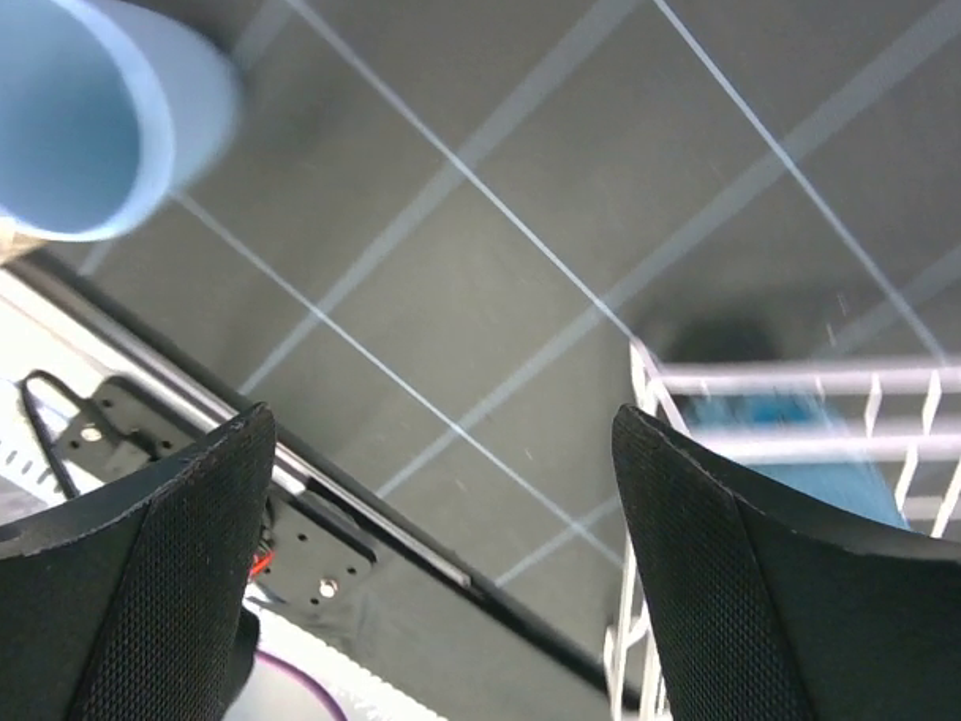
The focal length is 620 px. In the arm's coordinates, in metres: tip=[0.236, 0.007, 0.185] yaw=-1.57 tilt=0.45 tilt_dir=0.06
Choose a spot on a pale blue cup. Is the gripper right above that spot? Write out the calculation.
Pale blue cup: pixel (92, 105)
Going straight down, the gripper lands at: (455, 234)
Gap right in the picture ≈ -0.145 m
Gap up in the picture ≈ 0.063 m
Picture right, in the arm's axes = (cos(yaw), sin(yaw)) = (cos(-1.57), sin(-1.57)) = (0.001, -1.000)
Picture up, in the arm's axes = (-sin(yaw), cos(yaw)) = (1.000, 0.001)
Move = gap right × picture right + gap up × picture up = -0.145 × (0.001, -1.000) + 0.063 × (1.000, 0.001) = (0.063, 0.145) m
Target = tip + move = (0.236, 0.007) + (0.063, 0.145) = (0.299, 0.152) m
Length of the move = √(0.063² + 0.145²) = 0.158 m
Lined up (within 0.02 m)? 0.158 ≥ 0.02, so no
